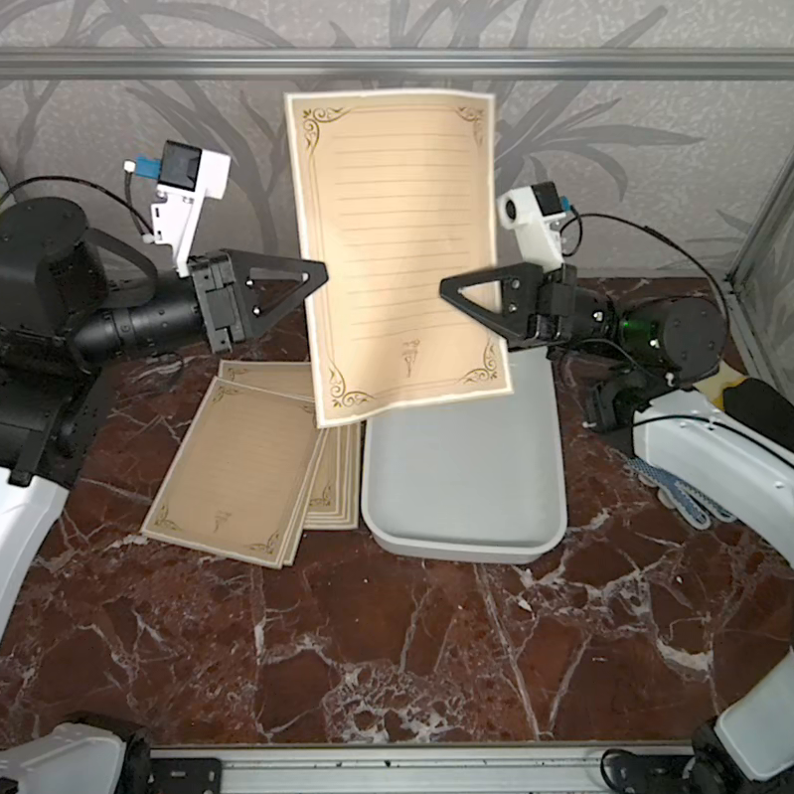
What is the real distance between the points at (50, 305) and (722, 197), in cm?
106.8
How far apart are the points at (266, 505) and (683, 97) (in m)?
0.804
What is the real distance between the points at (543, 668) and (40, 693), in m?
0.570
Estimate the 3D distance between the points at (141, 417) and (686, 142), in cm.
89.9
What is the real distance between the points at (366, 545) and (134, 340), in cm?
52.5
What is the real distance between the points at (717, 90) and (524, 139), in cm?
26.9
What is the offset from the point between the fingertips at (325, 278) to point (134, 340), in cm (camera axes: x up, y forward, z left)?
-4.6, -5.1, 12.8
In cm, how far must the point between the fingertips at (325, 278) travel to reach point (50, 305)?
19.7
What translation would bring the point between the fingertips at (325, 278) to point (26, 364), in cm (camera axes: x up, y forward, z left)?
-6.2, -7.3, 19.2
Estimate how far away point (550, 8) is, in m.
0.931
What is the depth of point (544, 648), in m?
0.851
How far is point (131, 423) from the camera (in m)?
1.052
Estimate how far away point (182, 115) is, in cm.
104.1
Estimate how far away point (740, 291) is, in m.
1.267
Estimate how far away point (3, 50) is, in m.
0.958
